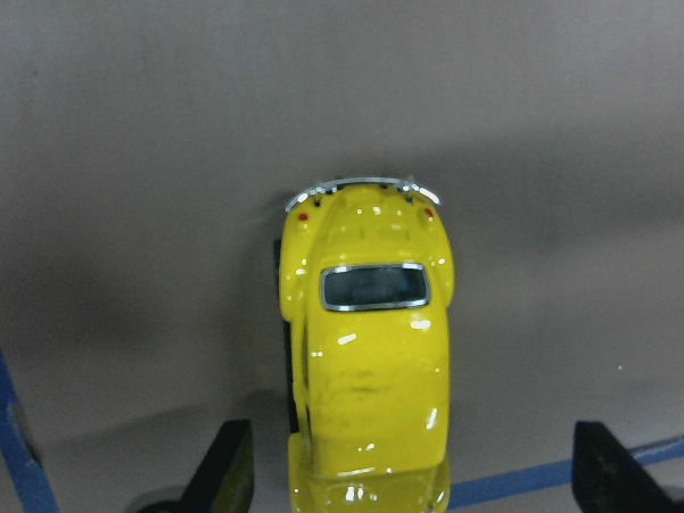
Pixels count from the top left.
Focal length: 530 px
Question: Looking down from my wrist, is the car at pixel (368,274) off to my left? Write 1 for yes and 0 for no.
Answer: 1

